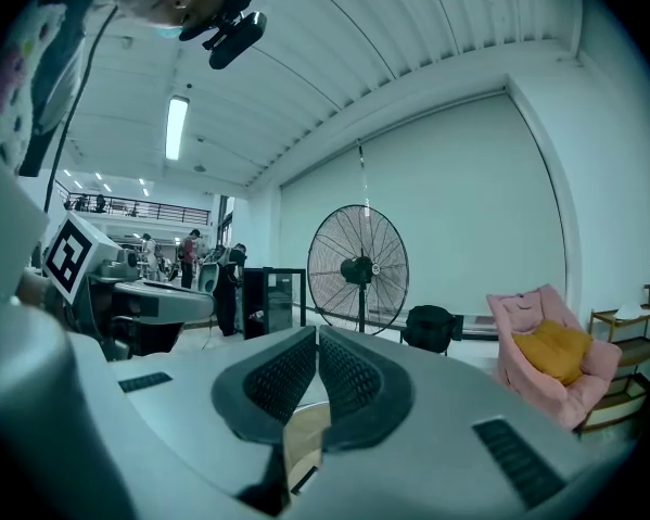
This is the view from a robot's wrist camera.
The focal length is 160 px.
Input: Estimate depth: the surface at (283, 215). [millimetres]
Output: 2814
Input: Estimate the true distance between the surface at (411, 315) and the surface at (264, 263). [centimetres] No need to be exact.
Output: 247
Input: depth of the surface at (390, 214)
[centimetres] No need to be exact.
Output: 153
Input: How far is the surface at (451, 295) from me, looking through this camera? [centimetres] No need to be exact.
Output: 115
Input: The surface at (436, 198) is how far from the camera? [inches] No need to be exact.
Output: 48
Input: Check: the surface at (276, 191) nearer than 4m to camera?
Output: Yep.
